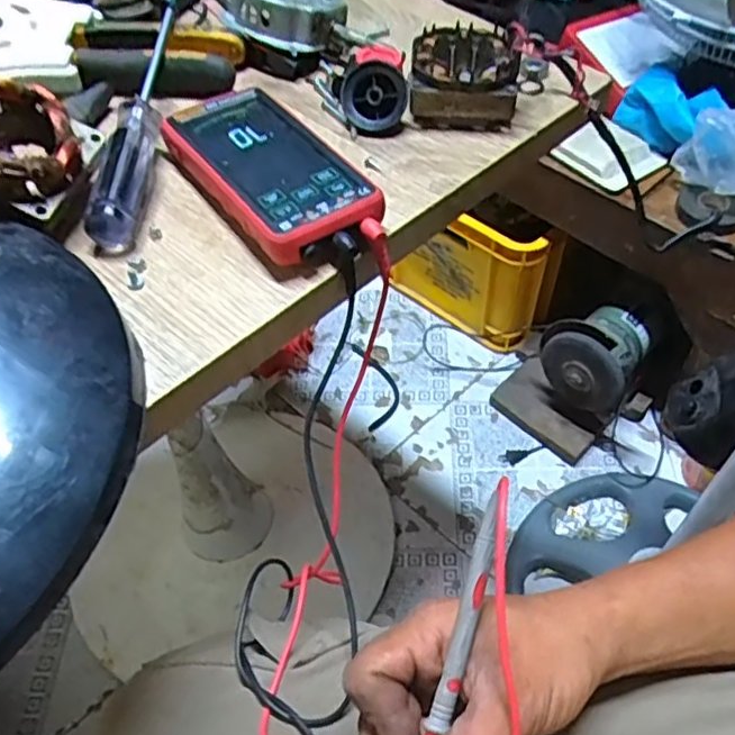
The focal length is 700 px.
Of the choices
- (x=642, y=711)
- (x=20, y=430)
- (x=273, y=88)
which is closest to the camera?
(x=20, y=430)

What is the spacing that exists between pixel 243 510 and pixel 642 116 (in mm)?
793

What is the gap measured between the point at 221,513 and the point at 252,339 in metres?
0.624

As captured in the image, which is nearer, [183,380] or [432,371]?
[183,380]

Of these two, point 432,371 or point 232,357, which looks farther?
point 432,371

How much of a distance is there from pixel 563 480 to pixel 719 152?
1.812ft

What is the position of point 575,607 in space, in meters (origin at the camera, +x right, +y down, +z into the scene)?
(0.104, 0.119, 0.334)

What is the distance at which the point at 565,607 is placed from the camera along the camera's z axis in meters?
0.334

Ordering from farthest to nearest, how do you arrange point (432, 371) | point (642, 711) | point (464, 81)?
point (432, 371) > point (464, 81) > point (642, 711)

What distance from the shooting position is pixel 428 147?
0.476m

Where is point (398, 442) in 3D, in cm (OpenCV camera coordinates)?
(5.5, 13.1, 121.0)

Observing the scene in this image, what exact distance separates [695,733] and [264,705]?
233 mm

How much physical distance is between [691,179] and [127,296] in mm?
841

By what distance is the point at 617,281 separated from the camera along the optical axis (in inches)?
43.58

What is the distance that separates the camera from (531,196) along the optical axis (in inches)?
42.47

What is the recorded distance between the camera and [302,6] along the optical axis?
0.519 metres

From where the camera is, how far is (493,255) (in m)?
1.170

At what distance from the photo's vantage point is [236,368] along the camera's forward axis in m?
0.385

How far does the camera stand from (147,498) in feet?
3.574

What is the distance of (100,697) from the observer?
96.2cm

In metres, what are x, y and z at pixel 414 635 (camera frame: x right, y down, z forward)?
(0.022, 0.124, 0.316)

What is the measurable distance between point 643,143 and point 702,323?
0.277 meters

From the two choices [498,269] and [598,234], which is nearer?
[598,234]
